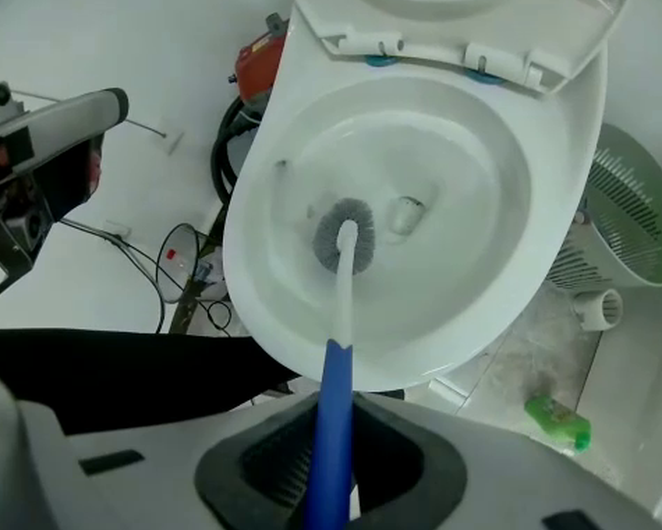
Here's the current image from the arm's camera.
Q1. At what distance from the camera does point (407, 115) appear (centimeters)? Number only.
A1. 28.3

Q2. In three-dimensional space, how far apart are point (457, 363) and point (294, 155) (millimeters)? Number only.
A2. 352

